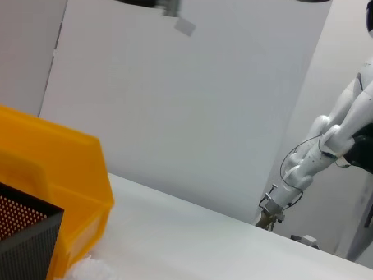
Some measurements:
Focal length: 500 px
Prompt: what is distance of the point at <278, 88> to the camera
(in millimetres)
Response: 796mm.

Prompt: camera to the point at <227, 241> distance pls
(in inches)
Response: 26.9in.

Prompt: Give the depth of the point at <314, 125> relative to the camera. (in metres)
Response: 2.118m.

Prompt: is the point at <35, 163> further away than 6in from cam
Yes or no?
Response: Yes.

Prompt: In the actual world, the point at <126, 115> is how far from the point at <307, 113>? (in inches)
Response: 71.7in.

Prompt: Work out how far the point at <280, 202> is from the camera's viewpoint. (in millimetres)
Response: 2033mm.

